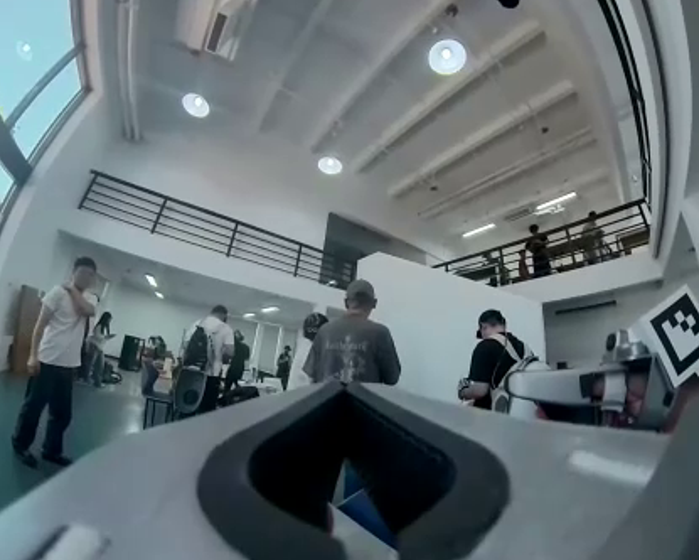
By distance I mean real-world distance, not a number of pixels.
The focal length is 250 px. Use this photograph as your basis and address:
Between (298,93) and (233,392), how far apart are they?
18.368ft

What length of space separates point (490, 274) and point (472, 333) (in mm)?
2497

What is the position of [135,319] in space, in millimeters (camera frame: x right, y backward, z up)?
(-5962, -5848, -1224)

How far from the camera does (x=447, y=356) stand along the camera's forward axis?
345.9 centimetres

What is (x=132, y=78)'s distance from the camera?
253.3cm

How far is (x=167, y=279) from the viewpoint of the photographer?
4.740 meters

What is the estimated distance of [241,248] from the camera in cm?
484.3

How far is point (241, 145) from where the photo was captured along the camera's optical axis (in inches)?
200.70

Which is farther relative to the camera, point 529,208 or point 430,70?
point 529,208

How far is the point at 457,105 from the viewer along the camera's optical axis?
449.0cm

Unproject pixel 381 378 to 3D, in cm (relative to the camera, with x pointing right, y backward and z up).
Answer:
(17.1, -132.2, -52.7)

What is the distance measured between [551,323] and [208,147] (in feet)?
26.295

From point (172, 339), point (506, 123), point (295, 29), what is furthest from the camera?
point (172, 339)

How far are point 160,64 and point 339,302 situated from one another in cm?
631.3

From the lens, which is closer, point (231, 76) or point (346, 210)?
point (231, 76)

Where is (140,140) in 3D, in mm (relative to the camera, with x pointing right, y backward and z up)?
(-4280, -3832, 2779)

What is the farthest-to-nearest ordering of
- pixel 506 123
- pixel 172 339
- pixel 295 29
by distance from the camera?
pixel 172 339 > pixel 506 123 > pixel 295 29

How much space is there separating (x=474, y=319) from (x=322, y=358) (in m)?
2.788

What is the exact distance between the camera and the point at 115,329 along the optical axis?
214.47 inches

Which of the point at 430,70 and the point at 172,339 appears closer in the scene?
the point at 430,70

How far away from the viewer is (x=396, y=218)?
24.606 feet

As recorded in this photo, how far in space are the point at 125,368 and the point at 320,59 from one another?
8866 mm

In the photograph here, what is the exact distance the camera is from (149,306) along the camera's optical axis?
239.40 inches
